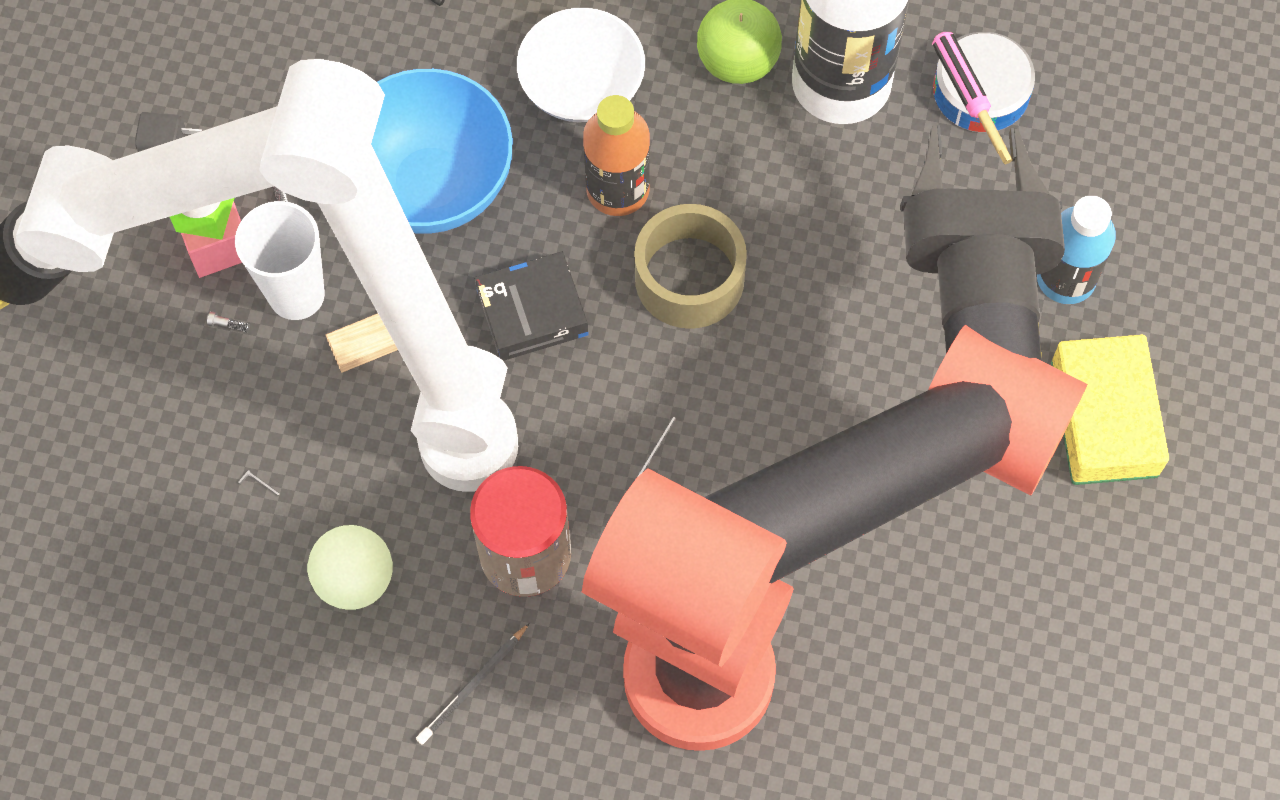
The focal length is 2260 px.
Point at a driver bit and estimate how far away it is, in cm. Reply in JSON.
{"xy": [657, 446], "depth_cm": 186.1}
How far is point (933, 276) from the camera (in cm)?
192.0
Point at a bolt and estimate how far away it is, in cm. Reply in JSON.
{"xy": [226, 322], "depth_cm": 189.7}
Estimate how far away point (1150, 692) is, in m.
1.784
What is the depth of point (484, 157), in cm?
194.9
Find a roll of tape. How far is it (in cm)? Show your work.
Location: (695, 228)
Edge pixels: (690, 204), (690, 328)
Apparent span = 328 - 204 = 124 px
True span: about 10.4 cm
Depth = focal length * true span / apparent span = 2260 * 10.4 / 124 = 189.5 cm
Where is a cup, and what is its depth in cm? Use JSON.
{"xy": [281, 250], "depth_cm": 188.8}
